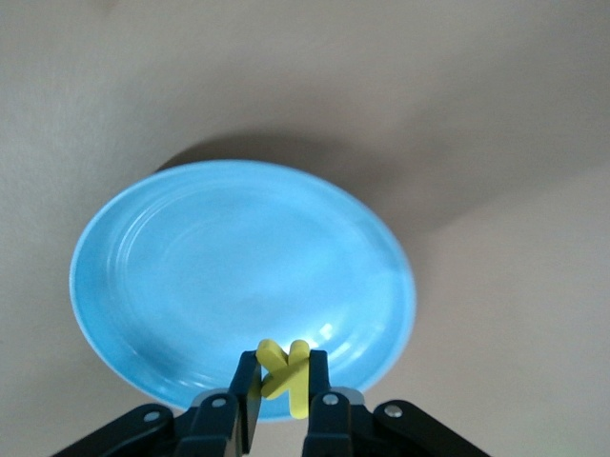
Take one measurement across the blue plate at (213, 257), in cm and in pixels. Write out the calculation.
Physical size: about 18.9 cm
Opposite edges: (72, 297), (406, 263)
Apparent size = sqrt((406 - 72)^2 + (297 - 263)^2) = 336 px
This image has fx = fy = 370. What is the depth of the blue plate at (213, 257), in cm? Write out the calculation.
Depth = focal length * physical size / apparent size = 370 * 18.9 / 336 = 20.8 cm
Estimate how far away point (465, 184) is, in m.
0.206
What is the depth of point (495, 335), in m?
0.263
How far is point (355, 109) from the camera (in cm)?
18.5
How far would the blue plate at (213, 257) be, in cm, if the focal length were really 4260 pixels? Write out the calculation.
Depth = focal length * physical size / apparent size = 4260 * 18.9 / 336 = 239.6 cm
